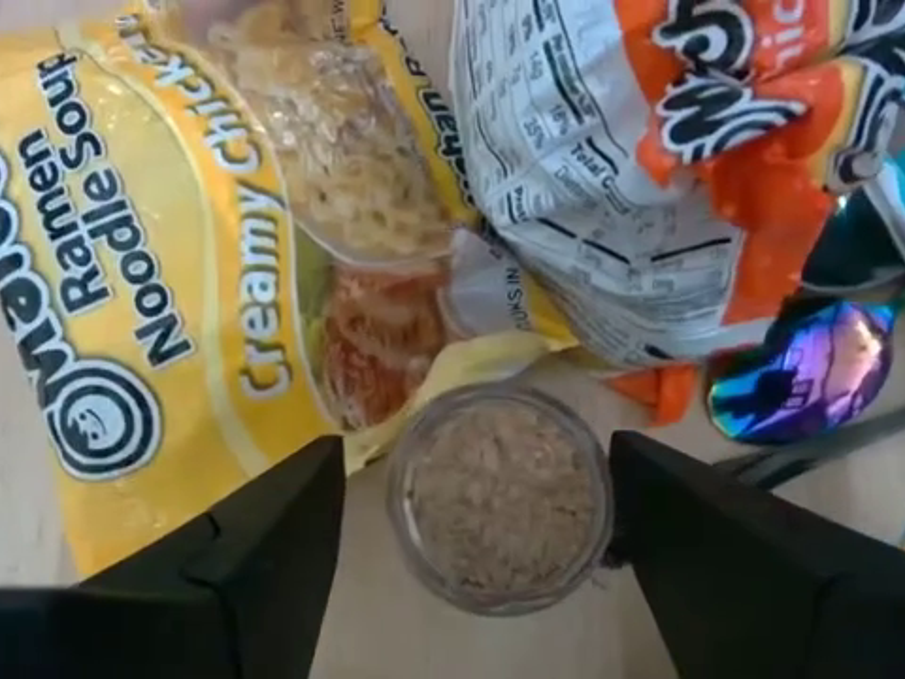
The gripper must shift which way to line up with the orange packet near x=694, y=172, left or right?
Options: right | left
right
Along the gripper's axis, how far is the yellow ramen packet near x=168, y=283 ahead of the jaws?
0.017 m.
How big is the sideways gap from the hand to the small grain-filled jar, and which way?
Right by 0.003 m.
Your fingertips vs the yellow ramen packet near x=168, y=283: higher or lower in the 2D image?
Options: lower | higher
lower
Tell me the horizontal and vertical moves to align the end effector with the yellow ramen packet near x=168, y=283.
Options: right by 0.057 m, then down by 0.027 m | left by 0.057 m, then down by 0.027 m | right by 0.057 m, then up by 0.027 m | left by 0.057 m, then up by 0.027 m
left by 0.057 m, then up by 0.027 m
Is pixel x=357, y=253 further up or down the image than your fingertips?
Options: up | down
up
